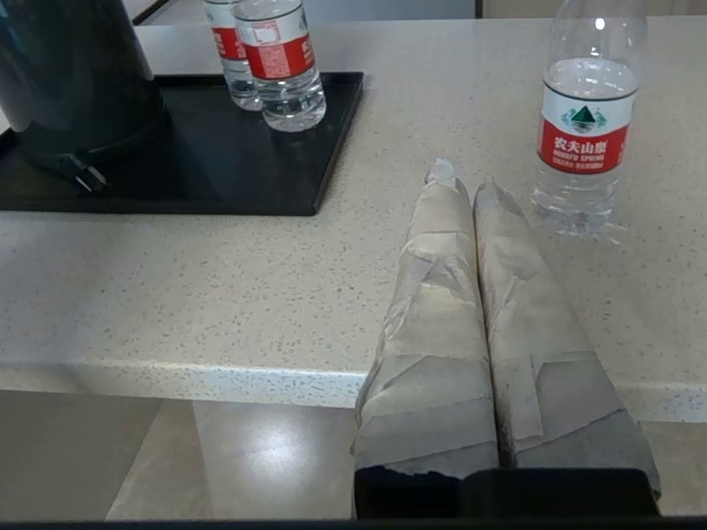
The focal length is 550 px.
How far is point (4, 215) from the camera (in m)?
0.476
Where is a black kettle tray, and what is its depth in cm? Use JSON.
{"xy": [226, 166], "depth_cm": 50.9}
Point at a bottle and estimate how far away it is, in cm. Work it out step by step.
Pixel: (600, 25)
Edge pixels: (543, 75), (638, 86)
Apparent size = sqrt((638 - 543)**2 + (86 - 75)**2) = 96 px
Physical size ~ 5.9 cm
Distance from the camera = focal length * physical size / apparent size = 550 * 5.9 / 96 = 33.8 cm
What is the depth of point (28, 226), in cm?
46.2
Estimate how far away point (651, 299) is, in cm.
37.4
